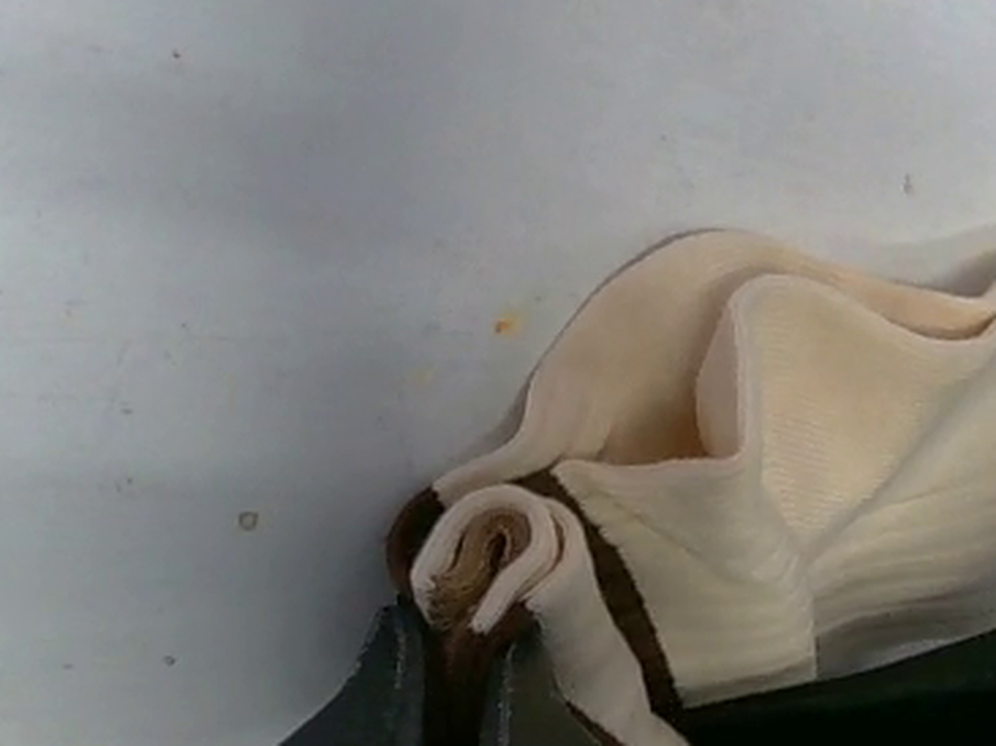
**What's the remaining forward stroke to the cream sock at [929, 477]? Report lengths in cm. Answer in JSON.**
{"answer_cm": 4.2}

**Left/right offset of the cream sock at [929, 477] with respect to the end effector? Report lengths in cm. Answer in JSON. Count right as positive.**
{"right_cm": 7.7}

